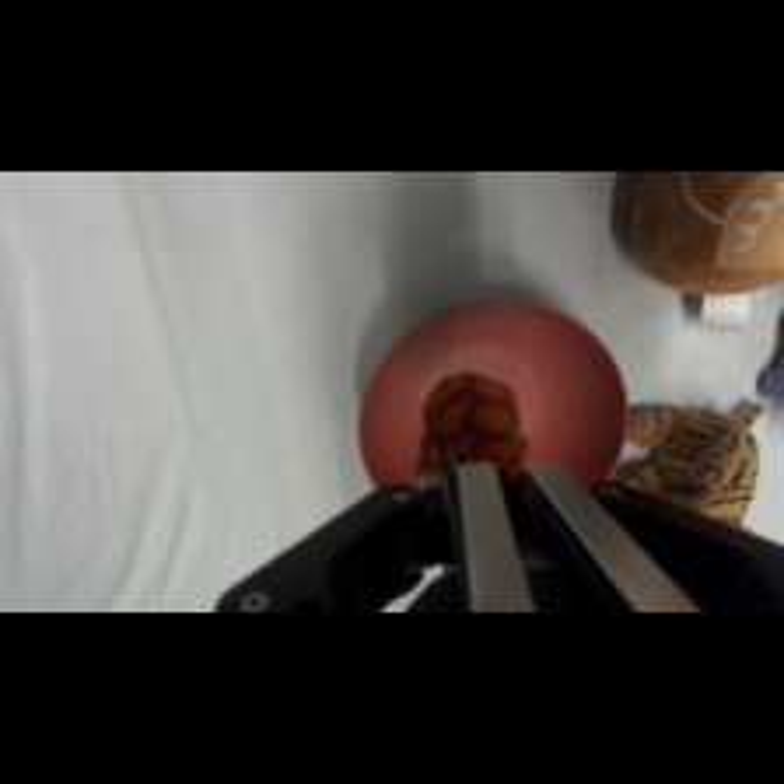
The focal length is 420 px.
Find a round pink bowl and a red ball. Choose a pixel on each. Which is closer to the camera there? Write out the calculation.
Round pink bowl: pixel (565, 376), depth ≈ 30.4 cm
Red ball: pixel (474, 418), depth ≈ 14.0 cm
Depths: 14.0 < 30.4
Closer: red ball
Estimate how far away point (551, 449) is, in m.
0.327
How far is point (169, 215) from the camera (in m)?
0.296
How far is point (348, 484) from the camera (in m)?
0.361
